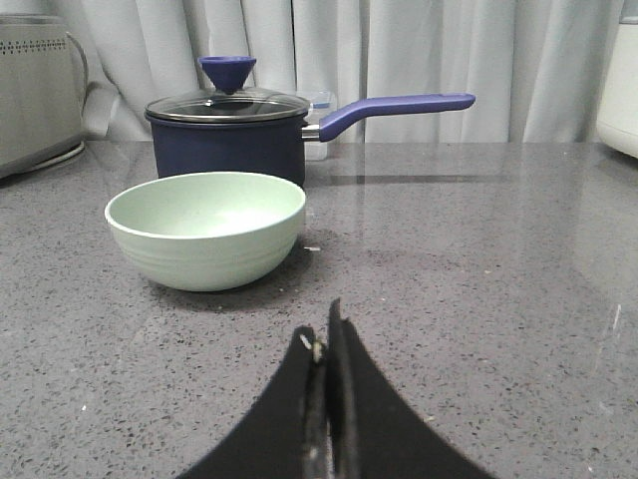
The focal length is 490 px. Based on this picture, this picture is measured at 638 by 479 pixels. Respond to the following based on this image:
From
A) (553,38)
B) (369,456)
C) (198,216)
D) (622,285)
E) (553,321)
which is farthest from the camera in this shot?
(553,38)

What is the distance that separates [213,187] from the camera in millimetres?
402

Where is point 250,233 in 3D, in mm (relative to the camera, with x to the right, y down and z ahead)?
(-39, 3, 290)

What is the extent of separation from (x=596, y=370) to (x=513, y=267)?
117mm

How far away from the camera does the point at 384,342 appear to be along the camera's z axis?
279 millimetres

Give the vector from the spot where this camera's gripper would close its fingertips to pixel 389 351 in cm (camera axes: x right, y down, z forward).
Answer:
(3.7, 3.6, 15.5)

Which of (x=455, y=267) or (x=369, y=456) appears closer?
(x=369, y=456)

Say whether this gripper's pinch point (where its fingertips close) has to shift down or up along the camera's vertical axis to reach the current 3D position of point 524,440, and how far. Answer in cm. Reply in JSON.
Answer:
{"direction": "down", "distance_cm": 6.0}

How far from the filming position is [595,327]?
11.46 inches

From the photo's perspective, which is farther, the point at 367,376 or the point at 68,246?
the point at 68,246

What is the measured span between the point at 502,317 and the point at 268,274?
0.160 metres

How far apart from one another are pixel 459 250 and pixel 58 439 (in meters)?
0.294

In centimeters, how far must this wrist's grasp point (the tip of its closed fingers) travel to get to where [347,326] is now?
1.1

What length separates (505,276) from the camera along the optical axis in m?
0.350

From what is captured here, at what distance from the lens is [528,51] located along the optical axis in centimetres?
69.3

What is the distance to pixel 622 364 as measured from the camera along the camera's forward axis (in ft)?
0.852

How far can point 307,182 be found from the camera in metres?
0.569

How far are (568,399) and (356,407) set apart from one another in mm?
202

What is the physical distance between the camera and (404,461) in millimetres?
63

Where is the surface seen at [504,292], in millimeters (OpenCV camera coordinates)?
(126, 43, 329)

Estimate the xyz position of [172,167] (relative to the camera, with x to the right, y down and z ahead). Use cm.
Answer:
(-14.0, -5.9, 48.2)

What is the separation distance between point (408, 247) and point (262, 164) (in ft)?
0.549

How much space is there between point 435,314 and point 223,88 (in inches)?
12.78

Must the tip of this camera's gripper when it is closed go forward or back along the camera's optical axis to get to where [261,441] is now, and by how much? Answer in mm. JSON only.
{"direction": "back", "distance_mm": 47}

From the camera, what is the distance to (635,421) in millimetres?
222

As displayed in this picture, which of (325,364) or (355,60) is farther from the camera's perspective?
(355,60)

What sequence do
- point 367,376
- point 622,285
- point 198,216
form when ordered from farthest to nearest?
point 198,216, point 622,285, point 367,376
